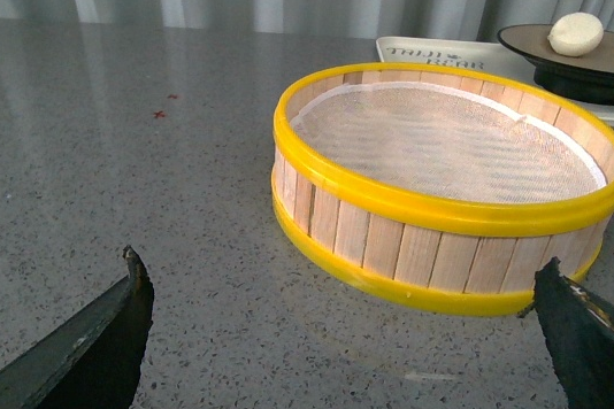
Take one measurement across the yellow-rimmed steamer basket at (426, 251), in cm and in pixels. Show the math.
True size ≈ 17.8 cm
Edges: (277, 150), (604, 227)
Apparent size = sqrt((604 - 277)^2 + (227 - 150)^2) = 336 px
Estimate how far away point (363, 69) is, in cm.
37.5
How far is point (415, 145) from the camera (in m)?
0.342
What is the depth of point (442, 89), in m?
0.386
